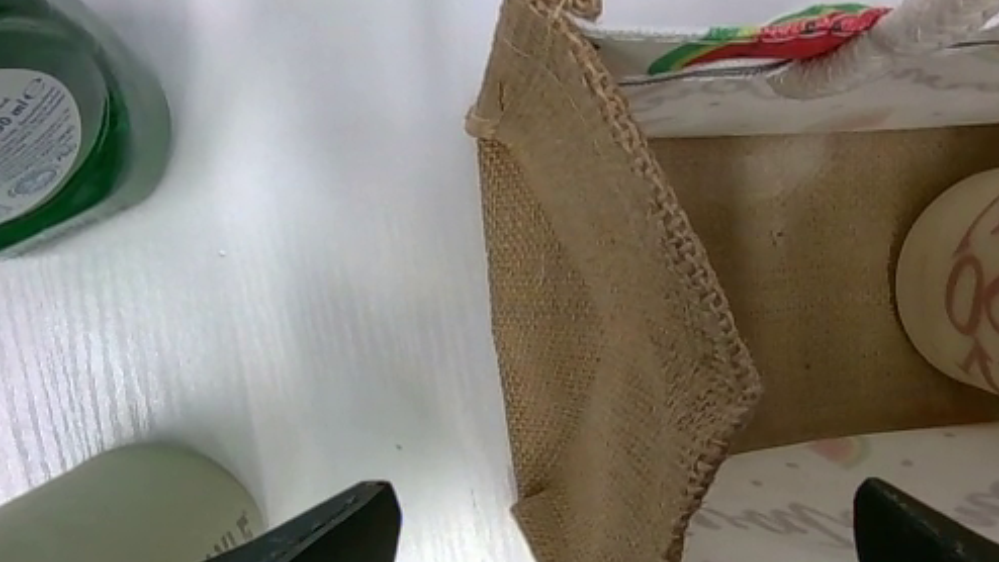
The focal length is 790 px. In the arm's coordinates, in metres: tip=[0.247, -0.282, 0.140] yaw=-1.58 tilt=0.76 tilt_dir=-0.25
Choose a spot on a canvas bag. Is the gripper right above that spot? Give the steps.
Canvas bag: pixel (767, 227)
Where the gripper would land: (541, 408)
Gap right in the picture ~ 0.077 m
Gap up in the picture ~ 0.061 m
Picture right, in the arm's axes = (cos(yaw), sin(yaw)) = (cos(-1.58), sin(-1.58)) = (-0.009, -1.000)
Picture up, in the arm's axes = (-sin(yaw), cos(yaw)) = (1.000, -0.009)
Move = gap right * picture right + gap up * picture up = 0.077 * (-0.009, -1.000) + 0.061 * (1.000, -0.009) = (0.060, -0.078) m
Target = tip + move = (0.247, -0.282) + (0.060, -0.078) = (0.307, -0.360) m
Length of the move = sqrt(0.060**2 + (-0.078)**2) = 0.098 m
Lined up (within 0.02 m)? 0.098 >= 0.02, so no
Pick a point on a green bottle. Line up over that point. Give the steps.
Green bottle: pixel (61, 116)
Where the gripper would land: (541, 408)
Gap right in the picture ~ -0.112 m
Gap up in the picture ~ 0.078 m
Picture right, in the arm's axes = (cos(yaw), sin(yaw)) = (cos(-1.58), sin(-1.58)) = (-0.009, -1.000)
Picture up, in the arm's axes = (-sin(yaw), cos(yaw)) = (1.000, -0.009)
Move = gap right * picture right + gap up * picture up = -0.112 * (-0.009, -1.000) + 0.078 * (1.000, -0.009) = (0.079, 0.111) m
Target = tip + move = (0.247, -0.282) + (0.079, 0.111) = (0.326, -0.171) m
Length of the move = sqrt(0.079**2 + 0.111**2) = 0.136 m
Already lined up (within 0.02 m)? 0.136 >= 0.02, so no
